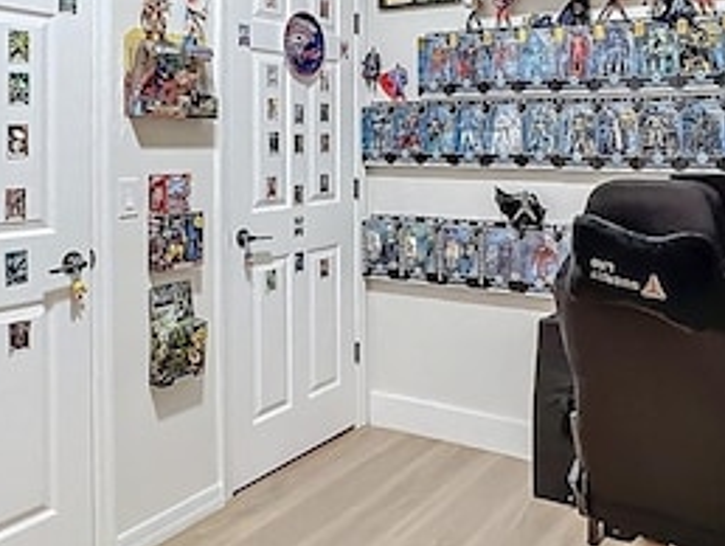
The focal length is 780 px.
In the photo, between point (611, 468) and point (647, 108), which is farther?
point (647, 108)

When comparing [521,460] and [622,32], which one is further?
[521,460]

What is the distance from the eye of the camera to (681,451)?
5.88 feet

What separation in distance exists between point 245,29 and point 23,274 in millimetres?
1179

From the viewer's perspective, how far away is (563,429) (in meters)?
2.21

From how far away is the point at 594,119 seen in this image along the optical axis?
2.88 metres

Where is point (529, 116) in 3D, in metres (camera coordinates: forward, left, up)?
(3.03, -0.68, 0.64)

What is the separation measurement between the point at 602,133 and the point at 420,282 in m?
1.08

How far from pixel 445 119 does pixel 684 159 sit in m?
1.00

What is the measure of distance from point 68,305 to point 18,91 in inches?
25.3

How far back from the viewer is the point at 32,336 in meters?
2.39

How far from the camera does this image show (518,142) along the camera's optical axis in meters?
3.08

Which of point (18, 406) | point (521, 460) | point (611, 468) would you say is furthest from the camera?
point (521, 460)

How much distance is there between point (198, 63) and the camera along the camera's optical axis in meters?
2.64

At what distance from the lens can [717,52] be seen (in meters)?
2.59

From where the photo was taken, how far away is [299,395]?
11.1 feet

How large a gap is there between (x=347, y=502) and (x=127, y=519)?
755 mm

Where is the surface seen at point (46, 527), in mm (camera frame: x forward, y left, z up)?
(2501, 878, -682)

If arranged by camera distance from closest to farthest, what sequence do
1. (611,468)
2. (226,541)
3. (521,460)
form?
1. (611,468)
2. (226,541)
3. (521,460)

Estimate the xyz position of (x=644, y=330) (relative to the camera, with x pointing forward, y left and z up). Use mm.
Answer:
(1726, -627, -115)

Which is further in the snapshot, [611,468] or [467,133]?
[467,133]

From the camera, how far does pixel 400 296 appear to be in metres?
3.61

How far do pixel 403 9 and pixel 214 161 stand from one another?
3.85ft
